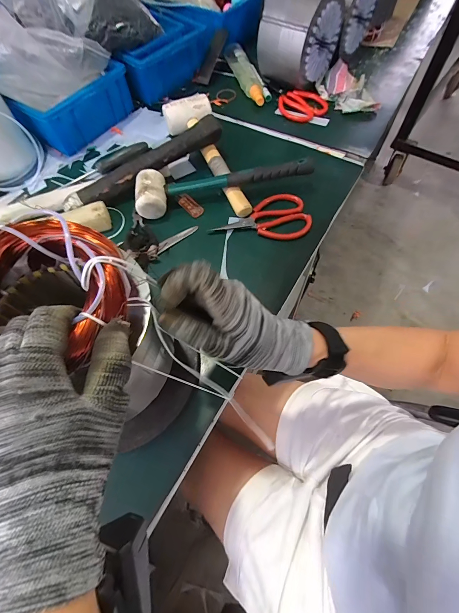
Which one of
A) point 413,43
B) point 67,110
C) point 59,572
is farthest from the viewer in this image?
point 413,43

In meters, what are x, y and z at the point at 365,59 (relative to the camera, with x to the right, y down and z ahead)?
(0.318, -0.578, 0.672)

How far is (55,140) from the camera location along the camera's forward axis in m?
0.52

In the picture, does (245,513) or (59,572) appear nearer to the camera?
(59,572)

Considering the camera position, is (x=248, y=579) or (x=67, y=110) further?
(x=67, y=110)

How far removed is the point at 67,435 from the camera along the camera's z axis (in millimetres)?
145

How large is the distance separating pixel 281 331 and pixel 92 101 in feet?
1.82

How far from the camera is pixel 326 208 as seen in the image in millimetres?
479

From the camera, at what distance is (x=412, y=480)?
12.05 inches

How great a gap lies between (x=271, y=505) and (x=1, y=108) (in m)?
0.77

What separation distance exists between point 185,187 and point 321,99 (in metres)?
0.38

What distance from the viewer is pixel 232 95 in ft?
1.96

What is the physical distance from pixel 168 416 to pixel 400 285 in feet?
3.94

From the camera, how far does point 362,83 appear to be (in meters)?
0.62

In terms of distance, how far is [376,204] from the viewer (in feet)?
4.67

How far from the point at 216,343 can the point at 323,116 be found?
567mm

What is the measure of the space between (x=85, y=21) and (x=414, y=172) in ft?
4.99

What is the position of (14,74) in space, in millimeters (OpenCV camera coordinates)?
(-348, -375, 464)

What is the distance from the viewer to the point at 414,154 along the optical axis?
1.38 metres

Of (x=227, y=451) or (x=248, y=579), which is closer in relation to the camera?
(x=248, y=579)

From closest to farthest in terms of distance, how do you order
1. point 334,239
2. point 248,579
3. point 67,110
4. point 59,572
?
point 59,572
point 248,579
point 67,110
point 334,239

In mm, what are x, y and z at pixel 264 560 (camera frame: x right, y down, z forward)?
(47, 338, 381)

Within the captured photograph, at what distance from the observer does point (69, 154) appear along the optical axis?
54.7 cm
